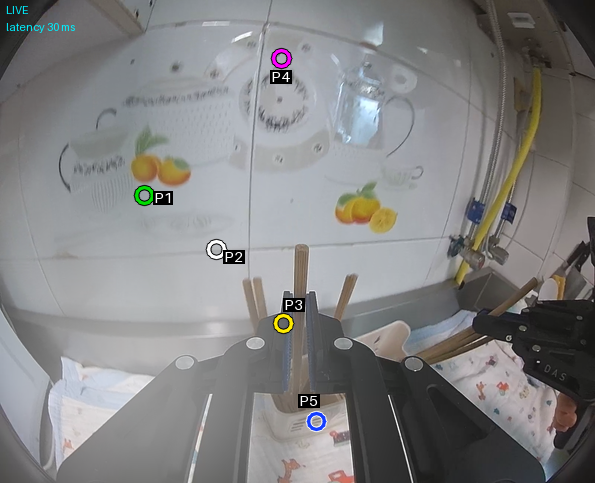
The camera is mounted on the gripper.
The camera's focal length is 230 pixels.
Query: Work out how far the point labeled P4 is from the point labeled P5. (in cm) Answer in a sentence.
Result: That's roughly 38.7cm.
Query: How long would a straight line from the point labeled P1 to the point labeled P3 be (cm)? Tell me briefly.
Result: Somewhere around 19.7cm.
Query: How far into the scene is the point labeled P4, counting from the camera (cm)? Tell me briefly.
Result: About 17.2cm.
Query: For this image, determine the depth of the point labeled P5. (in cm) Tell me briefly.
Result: Around 20.2cm.
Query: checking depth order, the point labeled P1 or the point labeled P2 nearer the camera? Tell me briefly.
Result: The point labeled P1, I think.
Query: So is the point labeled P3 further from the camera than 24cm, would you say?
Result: nope
